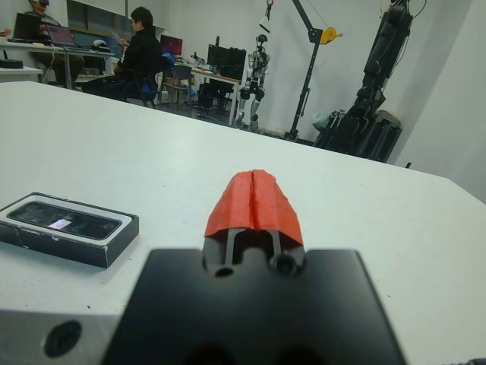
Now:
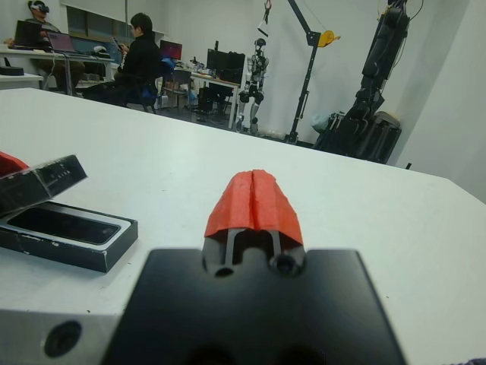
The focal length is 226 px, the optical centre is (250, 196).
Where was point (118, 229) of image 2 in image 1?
[118, 224]
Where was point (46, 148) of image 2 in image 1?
[46, 142]
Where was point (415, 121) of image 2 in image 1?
[416, 120]
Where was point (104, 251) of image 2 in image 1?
[105, 246]
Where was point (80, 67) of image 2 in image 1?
[79, 61]
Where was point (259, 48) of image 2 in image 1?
[260, 44]
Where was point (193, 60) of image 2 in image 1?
[193, 55]
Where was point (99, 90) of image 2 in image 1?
[99, 84]
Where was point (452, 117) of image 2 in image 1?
[453, 117]
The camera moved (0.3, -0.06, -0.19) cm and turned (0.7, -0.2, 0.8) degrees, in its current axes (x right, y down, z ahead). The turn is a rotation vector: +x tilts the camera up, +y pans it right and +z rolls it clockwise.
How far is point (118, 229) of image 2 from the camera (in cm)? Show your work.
Same point in image 1: (118, 224)
Lens distortion: small
With the camera's turn undone = (118, 224) rotated by (-0.7, 0.2, -0.8) degrees = (119, 229)
Disparity in x = 119 - 118 = 1 px, too small to triangulate
Depth ≈ 20.0 cm
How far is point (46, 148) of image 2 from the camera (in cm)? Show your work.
Same point in image 1: (46, 142)
Lens distortion: small
With the camera's turn undone = (46, 142) rotated by (-0.7, 0.2, -0.8) degrees = (47, 148)
Disparity in x = 47 - 46 = 1 px, too small to triangulate
Depth ≈ 35.3 cm
